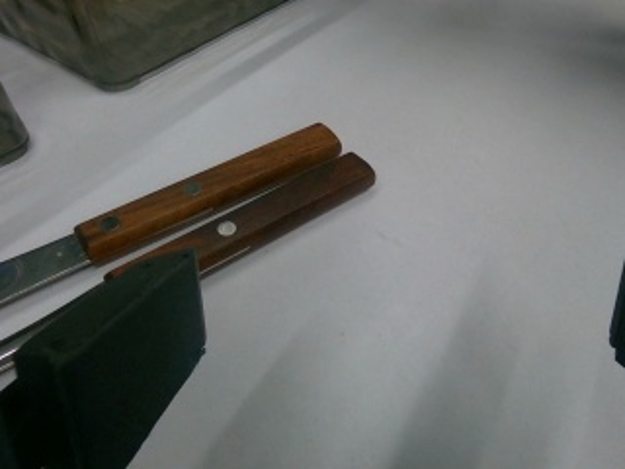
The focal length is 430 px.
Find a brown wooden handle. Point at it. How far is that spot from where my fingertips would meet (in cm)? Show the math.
Where the fingertips would meet: at (403, 262), depth ≈ 11.4 cm
Brown wooden handle: at (127, 227), depth ≈ 13.4 cm
Ahead = object depth - fingertip depth = 13.4 - 11.4 = 2.0 cm
Right of the fingertips ≈ -8.5 cm
Down from the fingertips ≈ -1.0 cm
Straight-line distance = √(ahead² + right² + down²) = √(2.0² + (-8.5)² + (-1.0)²) = 8.8 cm
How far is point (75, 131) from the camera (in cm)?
16.6
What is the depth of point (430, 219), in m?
0.17
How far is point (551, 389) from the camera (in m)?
0.13
